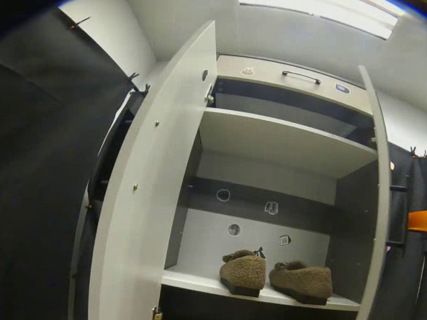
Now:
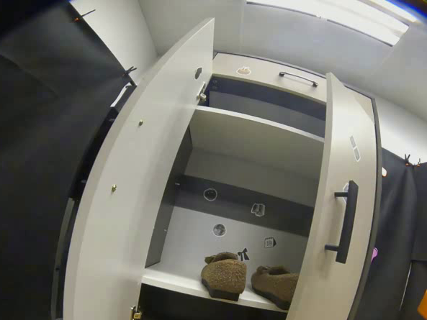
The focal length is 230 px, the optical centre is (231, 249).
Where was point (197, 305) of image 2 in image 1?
[217, 304]
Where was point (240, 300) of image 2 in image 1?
[260, 297]
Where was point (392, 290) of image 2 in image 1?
[408, 283]
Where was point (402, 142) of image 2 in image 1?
[407, 134]
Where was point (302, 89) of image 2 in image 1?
[306, 87]
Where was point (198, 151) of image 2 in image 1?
[208, 153]
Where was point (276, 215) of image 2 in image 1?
[290, 212]
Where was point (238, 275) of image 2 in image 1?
[258, 270]
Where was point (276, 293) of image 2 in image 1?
[296, 287]
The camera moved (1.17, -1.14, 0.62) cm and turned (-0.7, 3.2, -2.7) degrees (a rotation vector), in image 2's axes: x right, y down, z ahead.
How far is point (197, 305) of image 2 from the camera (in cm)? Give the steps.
Match in image 1: (217, 304)
Lens distortion: too large to triangulate
Depth ≈ 74.3 cm
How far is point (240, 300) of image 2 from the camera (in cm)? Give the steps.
Match in image 1: (260, 297)
Lens distortion: too large to triangulate
Depth ≈ 47.1 cm
